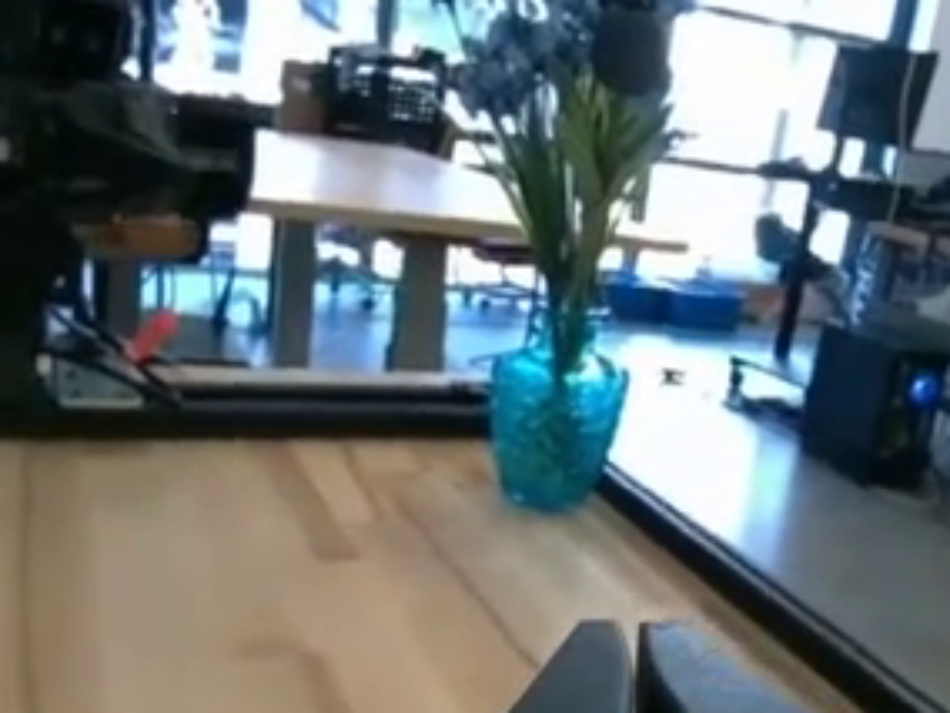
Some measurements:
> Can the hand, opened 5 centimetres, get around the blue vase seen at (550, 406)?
no
